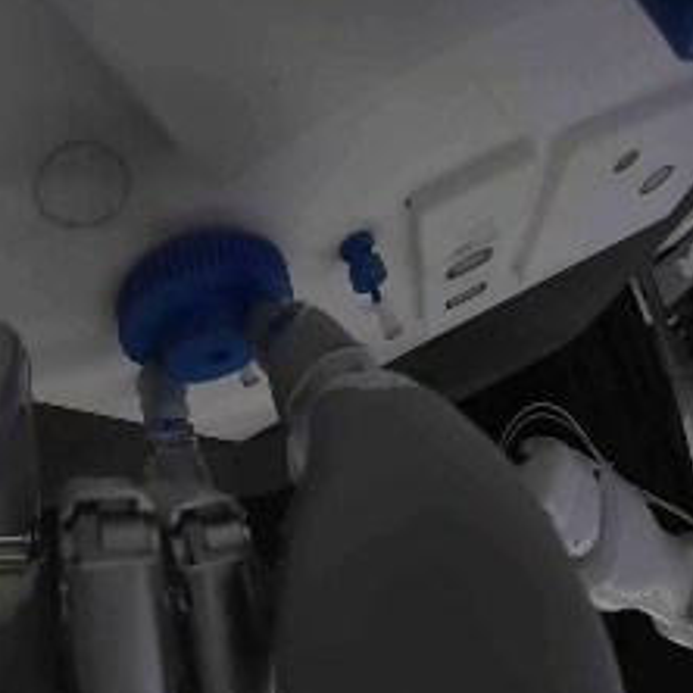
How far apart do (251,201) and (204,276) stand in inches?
0.88

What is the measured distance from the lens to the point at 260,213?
127 mm

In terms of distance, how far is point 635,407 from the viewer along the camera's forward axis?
1.218 m

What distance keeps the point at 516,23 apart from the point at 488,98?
0.078ft

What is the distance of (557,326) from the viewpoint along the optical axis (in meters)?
0.482

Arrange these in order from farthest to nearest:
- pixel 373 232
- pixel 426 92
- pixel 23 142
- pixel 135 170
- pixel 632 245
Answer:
pixel 632 245 > pixel 373 232 > pixel 426 92 > pixel 135 170 > pixel 23 142

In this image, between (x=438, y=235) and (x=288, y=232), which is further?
(x=438, y=235)

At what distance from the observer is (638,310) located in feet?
4.417

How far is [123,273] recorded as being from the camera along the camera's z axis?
4.57 inches

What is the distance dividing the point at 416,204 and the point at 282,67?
0.285ft

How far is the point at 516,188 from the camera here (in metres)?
0.158

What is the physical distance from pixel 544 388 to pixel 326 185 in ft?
4.406

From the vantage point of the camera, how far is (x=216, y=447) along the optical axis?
314mm

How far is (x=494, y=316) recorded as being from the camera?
1.109 feet

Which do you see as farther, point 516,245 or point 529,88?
point 516,245

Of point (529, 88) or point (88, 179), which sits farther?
point (529, 88)

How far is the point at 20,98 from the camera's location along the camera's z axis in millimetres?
60

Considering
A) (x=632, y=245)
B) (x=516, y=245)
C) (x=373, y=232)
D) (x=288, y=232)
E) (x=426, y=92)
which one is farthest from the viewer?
(x=632, y=245)

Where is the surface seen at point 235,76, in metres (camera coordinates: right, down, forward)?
(-0.019, -0.040, 0.070)

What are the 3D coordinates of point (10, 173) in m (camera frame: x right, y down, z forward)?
(-0.070, -0.034, 0.070)

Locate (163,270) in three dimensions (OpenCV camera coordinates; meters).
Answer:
(-0.052, -0.019, 0.114)

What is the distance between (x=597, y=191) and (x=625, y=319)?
144.6 centimetres

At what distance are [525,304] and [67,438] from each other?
0.343 metres
